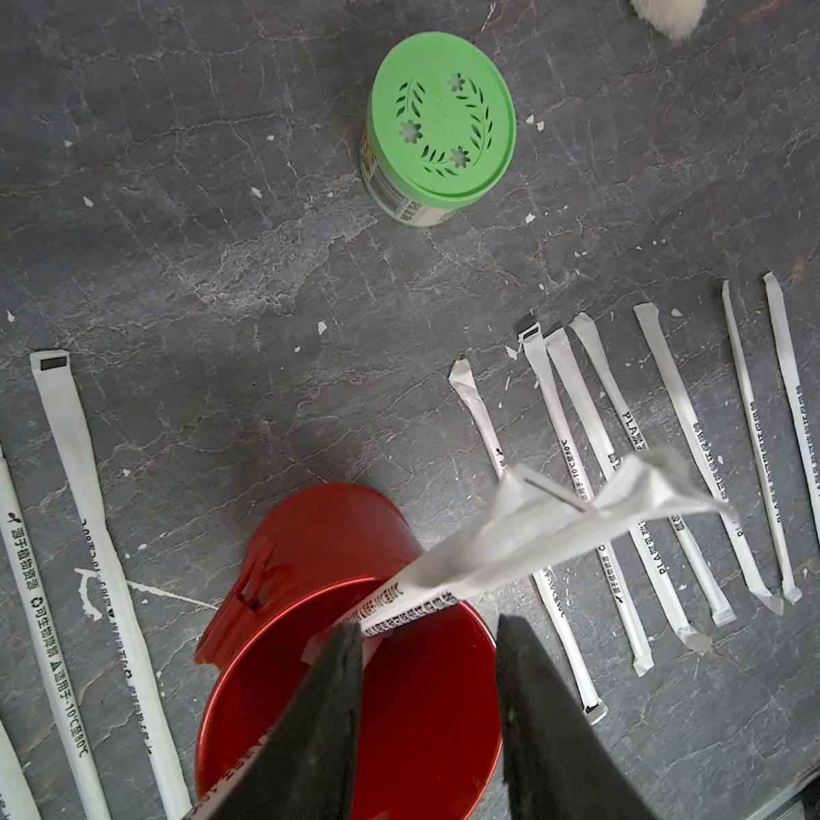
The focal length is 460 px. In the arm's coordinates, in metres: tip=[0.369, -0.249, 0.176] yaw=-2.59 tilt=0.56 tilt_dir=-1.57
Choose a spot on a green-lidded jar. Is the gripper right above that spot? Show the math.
Green-lidded jar: pixel (439, 134)
Where the gripper would land: (349, 512)
Offset right in the picture ≈ 0.038 m
Offset up in the picture ≈ 0.157 m
Picture right, in the arm's axes = (cos(yaw), sin(yaw)) = (cos(-2.59), sin(-2.59)) = (-0.852, -0.524)
Picture up, in the arm's axes = (-sin(yaw), cos(yaw)) = (0.524, -0.852)
Move = offset right * picture right + offset up * picture up = 0.038 * (-0.852, -0.524) + 0.157 * (0.524, -0.852) = (0.050, -0.154) m
Target = tip + move = (0.369, -0.249) + (0.050, -0.154) = (0.419, -0.403) m
Length of the move = sqrt(0.050^2 + (-0.154)^2) = 0.162 m
Lined up (within 0.02 m)? 0.162 >= 0.02, so no
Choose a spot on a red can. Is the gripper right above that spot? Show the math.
Red can: pixel (333, 542)
Where the gripper would land: (349, 512)
Offset right in the picture ≈ -0.010 m
Offset up in the picture ≈ -0.001 m
Picture right, in the arm's axes = (cos(yaw), sin(yaw)) = (cos(-2.59), sin(-2.59)) = (-0.852, -0.524)
Picture up, in the arm's axes = (-sin(yaw), cos(yaw)) = (0.524, -0.852)
Move = offset right * picture right + offset up * picture up = -0.010 * (-0.852, -0.524) + (-0.001) * (0.524, -0.852) = (0.008, 0.006) m
Target = tip + move = (0.369, -0.249) + (0.008, 0.006) = (0.377, -0.243) m
Length of the move = sqrt(0.008^2 + 0.006^2) = 0.010 m
Lined up (within 0.02 m)? 0.010 < 0.02, so yes
